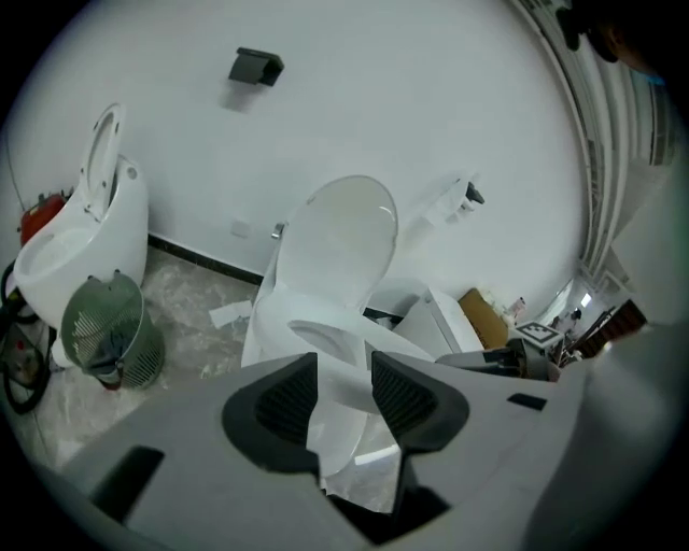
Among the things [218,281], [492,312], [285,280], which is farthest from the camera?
[492,312]

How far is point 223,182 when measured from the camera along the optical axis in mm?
606

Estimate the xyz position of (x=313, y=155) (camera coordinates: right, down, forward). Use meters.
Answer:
(-0.134, -0.514, 0.604)

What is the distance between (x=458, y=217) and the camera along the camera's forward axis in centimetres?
84.8

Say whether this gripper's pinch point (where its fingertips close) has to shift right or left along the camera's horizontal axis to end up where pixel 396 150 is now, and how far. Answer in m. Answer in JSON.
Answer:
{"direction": "right", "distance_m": 0.226}

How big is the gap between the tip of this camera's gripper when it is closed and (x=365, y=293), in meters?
0.488

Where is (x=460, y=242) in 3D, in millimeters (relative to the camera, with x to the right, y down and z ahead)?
(785, -217, 962)

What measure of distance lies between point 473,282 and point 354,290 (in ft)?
4.226

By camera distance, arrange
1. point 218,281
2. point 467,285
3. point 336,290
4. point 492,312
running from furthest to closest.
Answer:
point 467,285 > point 492,312 > point 218,281 > point 336,290

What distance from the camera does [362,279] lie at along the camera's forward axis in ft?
1.861

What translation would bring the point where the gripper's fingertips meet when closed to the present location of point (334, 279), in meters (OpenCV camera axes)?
(-0.044, -0.037, 0.440)

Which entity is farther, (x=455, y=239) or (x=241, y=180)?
(x=455, y=239)

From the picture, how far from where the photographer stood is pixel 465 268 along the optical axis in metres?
1.119

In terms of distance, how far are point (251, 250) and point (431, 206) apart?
103.1cm

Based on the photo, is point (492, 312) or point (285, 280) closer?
point (285, 280)

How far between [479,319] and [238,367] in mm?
1698

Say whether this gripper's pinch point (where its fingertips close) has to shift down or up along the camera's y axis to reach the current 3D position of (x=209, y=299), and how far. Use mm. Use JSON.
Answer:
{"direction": "down", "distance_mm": 88}

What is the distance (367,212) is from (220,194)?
0.733 metres

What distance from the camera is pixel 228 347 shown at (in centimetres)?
64.6

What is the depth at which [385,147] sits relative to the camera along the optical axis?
60.6cm

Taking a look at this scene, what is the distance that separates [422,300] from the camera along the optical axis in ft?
3.432

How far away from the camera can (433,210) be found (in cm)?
71.6

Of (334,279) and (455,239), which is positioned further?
(455,239)

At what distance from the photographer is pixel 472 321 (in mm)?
1174

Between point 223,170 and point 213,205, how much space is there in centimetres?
18.7

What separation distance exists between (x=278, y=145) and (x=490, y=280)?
1.912 metres

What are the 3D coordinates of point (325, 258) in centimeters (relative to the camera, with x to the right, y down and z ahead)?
(-6.1, -4.9, 50.9)
